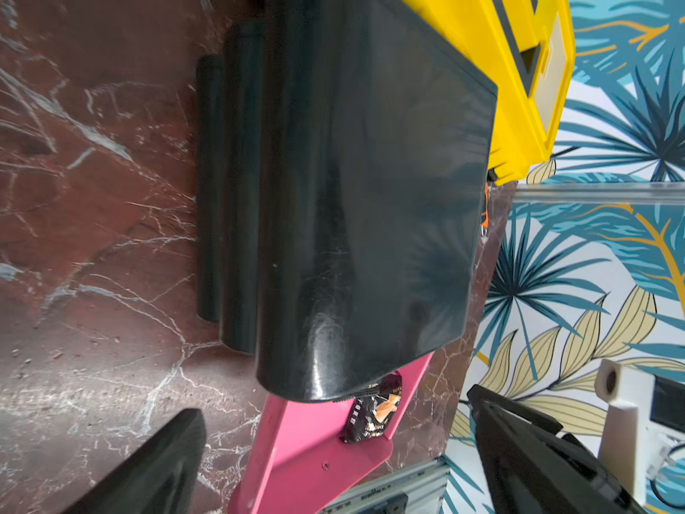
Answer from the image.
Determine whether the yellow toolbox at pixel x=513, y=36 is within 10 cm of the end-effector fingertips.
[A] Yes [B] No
B
